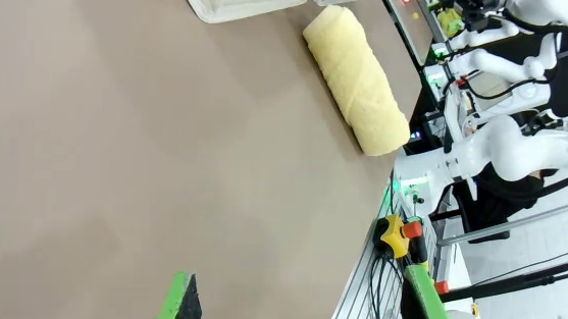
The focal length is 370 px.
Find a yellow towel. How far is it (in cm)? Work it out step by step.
Position in the image: (334, 35)
Edge pixels: (322, 11), (392, 150)
Apparent span = √((392 - 322)² + (150 - 11)²) = 156 px
True span ≈ 21.7 cm
Depth = focal length · true span / apparent span = 370 · 21.7 / 156 = 51.5 cm
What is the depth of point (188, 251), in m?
0.256
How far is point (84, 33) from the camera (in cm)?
22.5
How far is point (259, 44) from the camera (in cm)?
40.7
